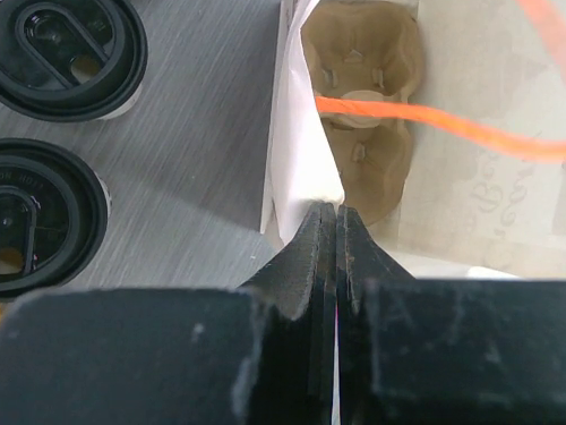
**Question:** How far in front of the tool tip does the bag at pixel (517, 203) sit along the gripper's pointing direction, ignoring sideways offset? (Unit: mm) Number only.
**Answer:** 55

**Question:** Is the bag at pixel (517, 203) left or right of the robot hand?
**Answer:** right

